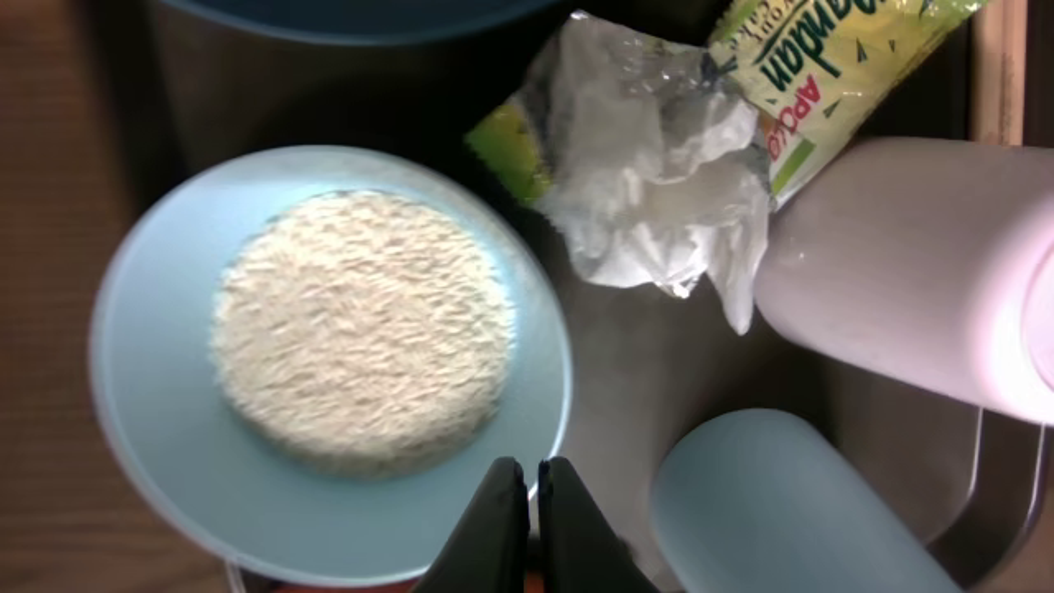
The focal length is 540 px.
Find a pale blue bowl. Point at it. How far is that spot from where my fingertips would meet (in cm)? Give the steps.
Where the fingertips would meet: at (525, 486), depth ≈ 9.5 cm
Pale blue bowl: at (313, 527), depth ≈ 15.2 cm
Forward = object depth − fingertip depth = 15.2 − 9.5 = 5.7 cm
Right of the fingertips ≈ -6.1 cm
Down from the fingertips ≈ 3.2 cm
Straight-line distance = √(forward² + right² + down²) = √(5.7² + (-6.1)² + 3.2²) = 8.9 cm
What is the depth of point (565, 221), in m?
0.14
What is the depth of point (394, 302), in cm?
16.2
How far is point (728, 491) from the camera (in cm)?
16.8
